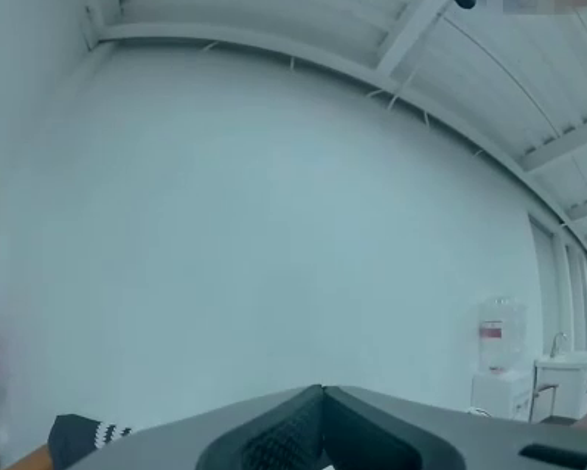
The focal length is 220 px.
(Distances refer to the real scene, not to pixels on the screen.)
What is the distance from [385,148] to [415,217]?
476 millimetres

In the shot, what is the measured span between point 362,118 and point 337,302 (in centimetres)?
116.5

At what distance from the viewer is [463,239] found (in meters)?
1.233

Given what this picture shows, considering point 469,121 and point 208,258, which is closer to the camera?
point 208,258

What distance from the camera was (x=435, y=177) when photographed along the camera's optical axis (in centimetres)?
135.4

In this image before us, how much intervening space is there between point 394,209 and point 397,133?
2.080ft

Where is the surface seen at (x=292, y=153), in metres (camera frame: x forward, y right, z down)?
(1.112, -0.007, -0.406)

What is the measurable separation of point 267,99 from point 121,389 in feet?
5.010

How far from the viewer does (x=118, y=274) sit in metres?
0.743

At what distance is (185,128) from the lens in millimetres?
1027

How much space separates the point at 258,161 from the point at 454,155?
5.101 ft

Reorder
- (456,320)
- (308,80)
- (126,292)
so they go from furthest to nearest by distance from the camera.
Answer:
(308,80) → (456,320) → (126,292)

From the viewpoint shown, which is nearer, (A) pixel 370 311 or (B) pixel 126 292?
(B) pixel 126 292

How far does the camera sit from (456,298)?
1066mm

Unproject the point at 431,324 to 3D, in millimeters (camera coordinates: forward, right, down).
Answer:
(967, 723, 453)

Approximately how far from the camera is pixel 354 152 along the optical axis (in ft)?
4.008

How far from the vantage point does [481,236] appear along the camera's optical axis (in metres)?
1.302

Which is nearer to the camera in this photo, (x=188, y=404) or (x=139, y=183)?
(x=188, y=404)

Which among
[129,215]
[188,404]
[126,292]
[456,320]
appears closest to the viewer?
[188,404]

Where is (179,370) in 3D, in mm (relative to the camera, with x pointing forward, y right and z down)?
(673, -430, 472)

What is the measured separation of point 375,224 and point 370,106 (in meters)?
0.919

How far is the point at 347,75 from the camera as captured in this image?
1473 millimetres

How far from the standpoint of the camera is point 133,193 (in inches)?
33.97
